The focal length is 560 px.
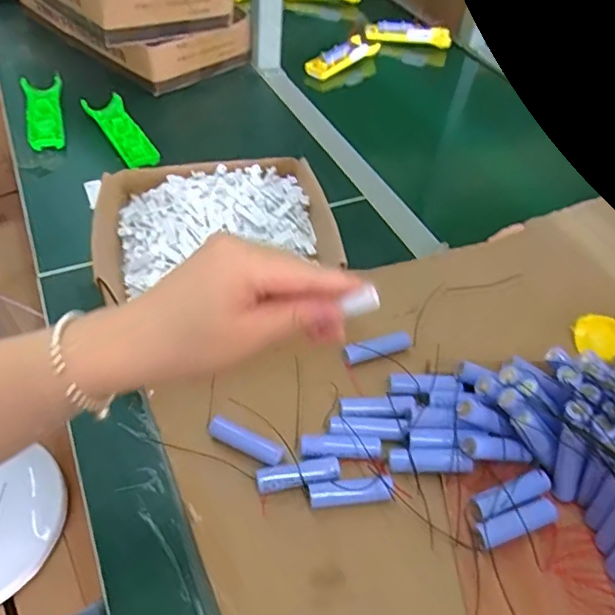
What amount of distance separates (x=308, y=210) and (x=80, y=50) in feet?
1.840

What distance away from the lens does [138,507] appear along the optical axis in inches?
17.07

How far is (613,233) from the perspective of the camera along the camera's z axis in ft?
2.303

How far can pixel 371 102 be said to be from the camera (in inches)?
45.49

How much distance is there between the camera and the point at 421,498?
1.400 ft

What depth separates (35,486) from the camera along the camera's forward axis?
3.390 feet

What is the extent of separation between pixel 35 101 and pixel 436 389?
69.4 centimetres

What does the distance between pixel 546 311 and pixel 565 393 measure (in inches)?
7.28

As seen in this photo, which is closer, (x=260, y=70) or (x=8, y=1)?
(x=260, y=70)

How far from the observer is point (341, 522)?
419mm

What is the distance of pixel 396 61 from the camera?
1.092 meters

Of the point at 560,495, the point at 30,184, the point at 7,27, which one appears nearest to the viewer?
the point at 560,495

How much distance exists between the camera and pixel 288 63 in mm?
1265

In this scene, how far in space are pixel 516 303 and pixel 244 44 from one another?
24.87 inches

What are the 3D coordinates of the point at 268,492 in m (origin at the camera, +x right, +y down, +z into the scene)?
(-0.030, 0.144, 0.433)

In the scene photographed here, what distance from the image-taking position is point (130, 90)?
832mm

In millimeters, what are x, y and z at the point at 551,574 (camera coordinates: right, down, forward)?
(176, 192, 401)

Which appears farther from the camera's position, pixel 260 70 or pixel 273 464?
pixel 260 70

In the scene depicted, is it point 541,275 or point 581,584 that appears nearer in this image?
point 581,584

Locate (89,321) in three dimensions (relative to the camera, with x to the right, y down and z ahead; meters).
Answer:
(-0.124, 0.008, 0.317)

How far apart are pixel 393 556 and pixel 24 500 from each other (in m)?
0.876

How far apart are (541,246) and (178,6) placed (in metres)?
0.591

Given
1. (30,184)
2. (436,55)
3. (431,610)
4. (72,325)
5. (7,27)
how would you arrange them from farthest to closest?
(436,55) → (7,27) → (30,184) → (431,610) → (72,325)
